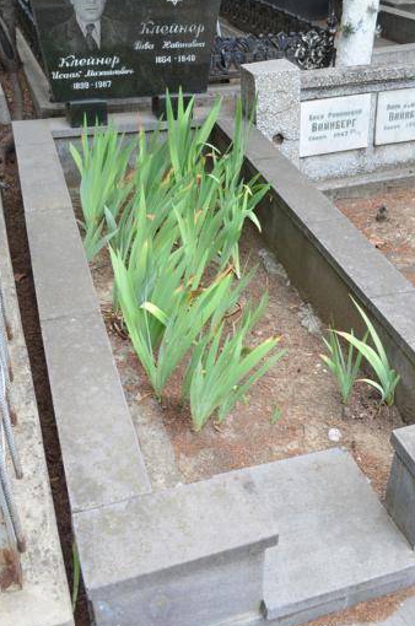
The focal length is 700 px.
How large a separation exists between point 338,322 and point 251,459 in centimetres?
83

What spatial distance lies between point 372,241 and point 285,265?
80cm

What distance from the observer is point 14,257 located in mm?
3613

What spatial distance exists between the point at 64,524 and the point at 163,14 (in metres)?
3.20

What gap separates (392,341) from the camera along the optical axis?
2.46 meters

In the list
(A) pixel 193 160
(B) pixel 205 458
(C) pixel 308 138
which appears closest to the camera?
(B) pixel 205 458

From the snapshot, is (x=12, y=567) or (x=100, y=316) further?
(x=100, y=316)

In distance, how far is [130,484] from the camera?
182 cm

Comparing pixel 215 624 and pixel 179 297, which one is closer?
pixel 215 624

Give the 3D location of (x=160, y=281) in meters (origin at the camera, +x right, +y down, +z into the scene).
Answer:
(-0.16, -0.11, 2.40)

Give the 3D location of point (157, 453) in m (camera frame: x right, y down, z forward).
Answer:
(-0.16, 0.45, 2.24)

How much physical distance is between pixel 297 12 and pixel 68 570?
7465 millimetres

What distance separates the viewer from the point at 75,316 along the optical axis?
8.06 feet

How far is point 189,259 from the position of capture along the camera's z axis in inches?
103

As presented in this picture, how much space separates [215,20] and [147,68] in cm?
52

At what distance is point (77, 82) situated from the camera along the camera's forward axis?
4248mm

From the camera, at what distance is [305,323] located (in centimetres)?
301

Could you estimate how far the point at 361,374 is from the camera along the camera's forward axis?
2.73m

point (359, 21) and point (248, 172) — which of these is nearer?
point (248, 172)

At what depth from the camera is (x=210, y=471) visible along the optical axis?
87.5 inches

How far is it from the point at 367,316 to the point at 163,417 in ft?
2.82

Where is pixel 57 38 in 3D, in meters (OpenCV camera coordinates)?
(-0.88, -1.60, 4.03)

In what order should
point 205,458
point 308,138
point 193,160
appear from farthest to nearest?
1. point 308,138
2. point 193,160
3. point 205,458
